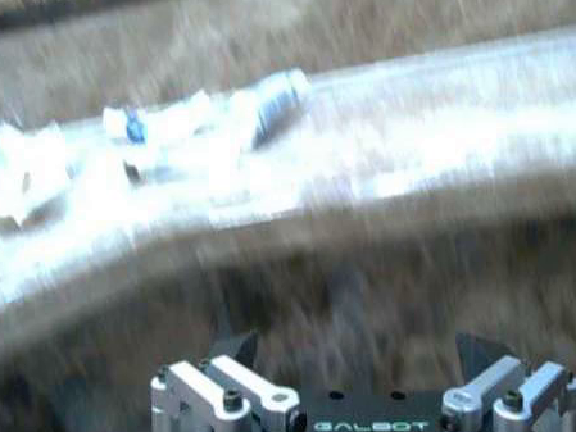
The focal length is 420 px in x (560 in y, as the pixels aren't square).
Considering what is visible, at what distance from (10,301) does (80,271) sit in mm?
40

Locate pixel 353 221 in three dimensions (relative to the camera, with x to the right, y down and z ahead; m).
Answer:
(0.044, 0.003, 0.271)

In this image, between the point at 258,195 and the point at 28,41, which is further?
the point at 28,41

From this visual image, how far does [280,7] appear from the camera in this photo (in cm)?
58.4

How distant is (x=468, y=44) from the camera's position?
0.549 m

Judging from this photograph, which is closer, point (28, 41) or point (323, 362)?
point (323, 362)

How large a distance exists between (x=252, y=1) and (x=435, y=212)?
422 millimetres

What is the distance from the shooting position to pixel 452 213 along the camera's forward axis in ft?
0.855

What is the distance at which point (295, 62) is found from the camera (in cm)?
60.5

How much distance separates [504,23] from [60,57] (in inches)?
25.48

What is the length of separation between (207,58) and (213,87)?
1.29 inches

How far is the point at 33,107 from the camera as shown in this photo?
69.8 cm

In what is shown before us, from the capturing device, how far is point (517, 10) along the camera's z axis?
526 mm

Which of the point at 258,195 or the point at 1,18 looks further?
the point at 1,18

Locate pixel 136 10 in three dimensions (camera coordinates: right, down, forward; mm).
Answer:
(-215, -222, 624)

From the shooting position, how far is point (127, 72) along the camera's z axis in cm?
65.5

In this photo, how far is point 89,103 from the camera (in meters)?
0.681

